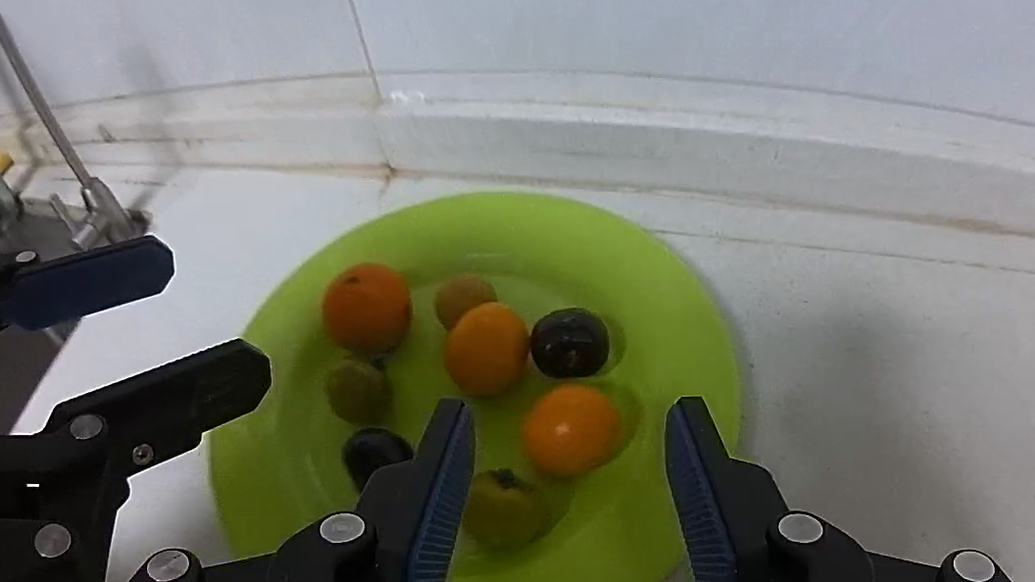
**Question:** What's the grasp width for the orange @ (573, 424)? In mm, please.
**Answer:** 35 mm.

**Question:** I'd like the distance from the camera to the green plate @ (547, 252). In mm, please.
**Answer:** 282 mm.

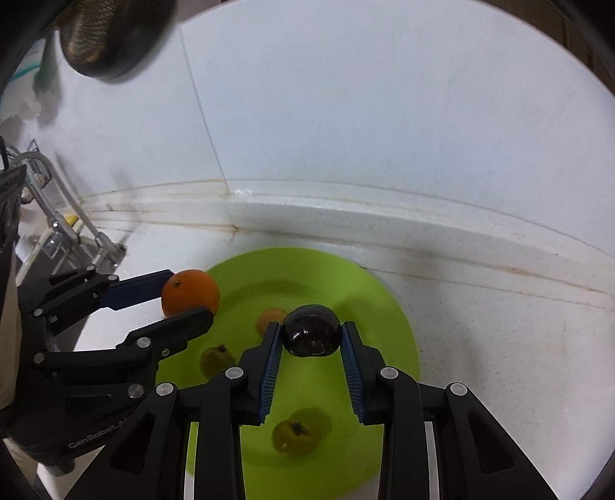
**Question:** What's the grasp width for the dark fruit @ (310, 332)? In mm, please.
**Answer:** 30 mm.

**Question:** I'd like the distance from the camera to the brownish fruit @ (276, 315). In mm, please.
**Answer:** 175 mm.

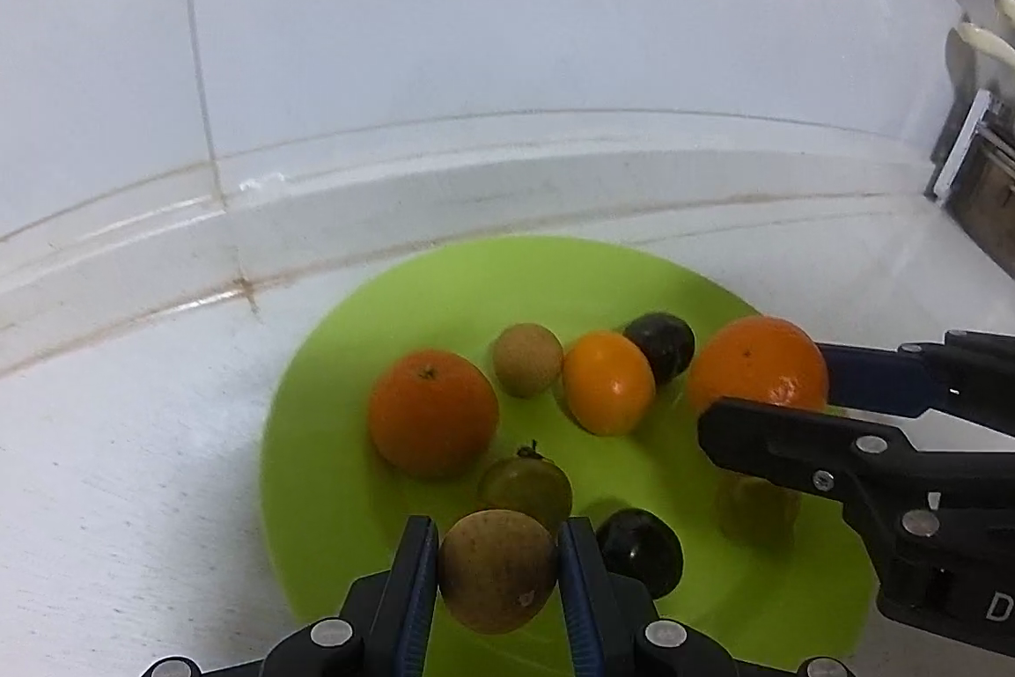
**Question:** What's the grasp width for the small brown fruit @ (525, 351)? In mm, please.
**Answer:** 24 mm.

**Question:** I'd like the distance from the camera to the small brown fruit @ (525, 351). In mm, please.
**Answer:** 187 mm.

